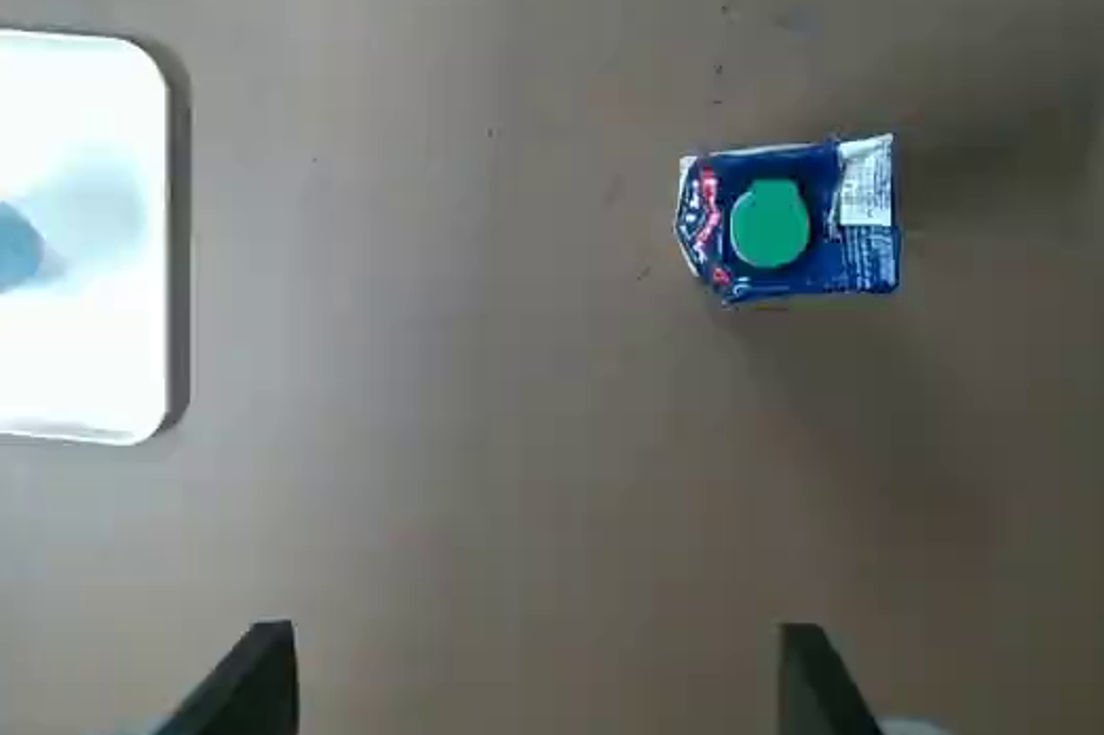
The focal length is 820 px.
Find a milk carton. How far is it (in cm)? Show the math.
Location: (782, 222)
Edges: (780, 147), (794, 294)
Size in pixels = √((794 - 780)² + (294 - 147)²) = 148 px
True size ≈ 6.1 cm
Depth = focal length × true size / size in pixels = 820 × 6.1 / 148 = 33.8 cm
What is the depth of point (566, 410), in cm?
54.7
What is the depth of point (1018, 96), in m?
0.503
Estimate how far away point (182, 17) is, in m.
0.516
